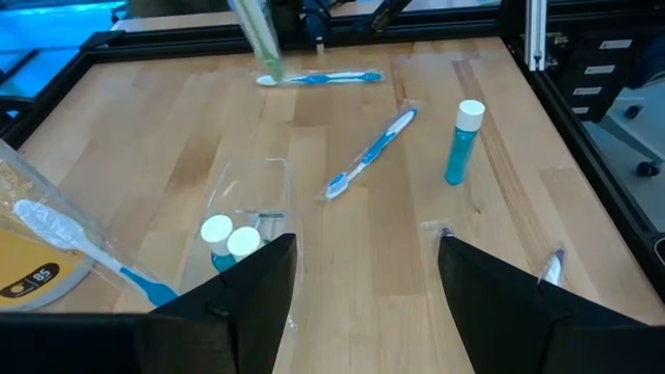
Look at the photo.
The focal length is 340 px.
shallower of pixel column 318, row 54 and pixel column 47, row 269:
Pixel column 47, row 269
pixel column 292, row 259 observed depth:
0.098 meters
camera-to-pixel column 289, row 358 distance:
0.265 meters
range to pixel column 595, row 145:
0.381 meters
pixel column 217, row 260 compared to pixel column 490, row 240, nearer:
Pixel column 217, row 260
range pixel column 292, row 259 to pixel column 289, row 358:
0.204 meters
